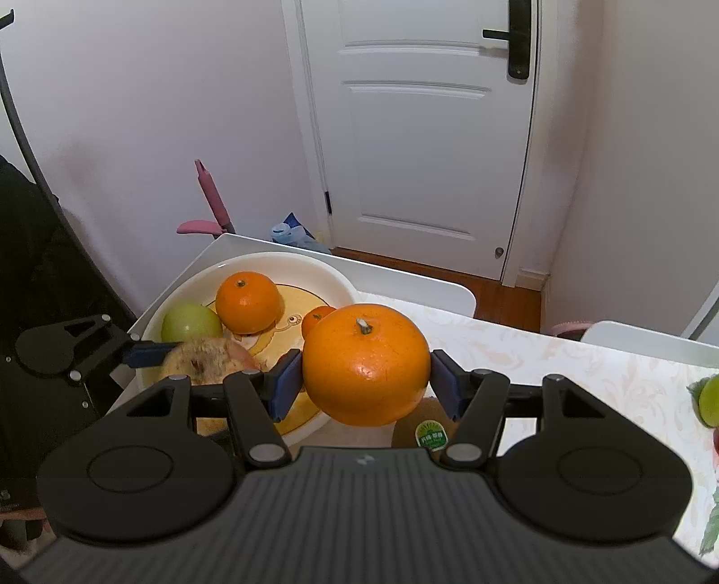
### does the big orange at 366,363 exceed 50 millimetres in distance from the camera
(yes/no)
Yes.

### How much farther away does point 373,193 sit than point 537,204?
That's about 260 millimetres.

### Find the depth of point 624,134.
It's 512 millimetres away.

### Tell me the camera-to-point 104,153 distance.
Roughly 531 millimetres from the viewpoint.

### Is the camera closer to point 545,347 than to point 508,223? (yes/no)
Yes.

